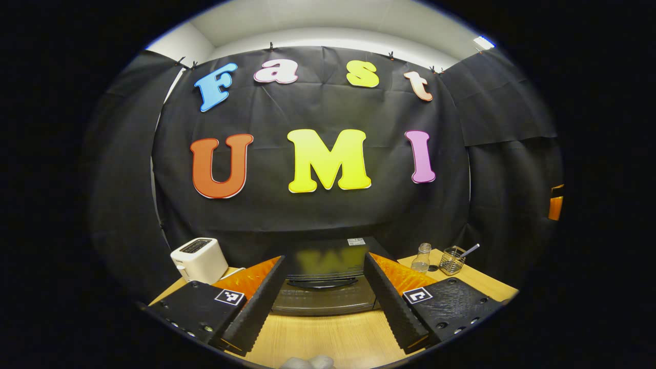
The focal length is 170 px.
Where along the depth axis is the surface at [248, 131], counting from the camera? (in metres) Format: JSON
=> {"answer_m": 0.56}
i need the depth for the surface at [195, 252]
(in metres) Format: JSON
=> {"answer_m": 0.34}
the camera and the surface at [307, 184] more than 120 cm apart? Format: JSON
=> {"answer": false}
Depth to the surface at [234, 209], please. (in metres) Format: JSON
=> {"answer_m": 0.55}
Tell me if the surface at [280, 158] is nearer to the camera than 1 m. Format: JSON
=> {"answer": true}
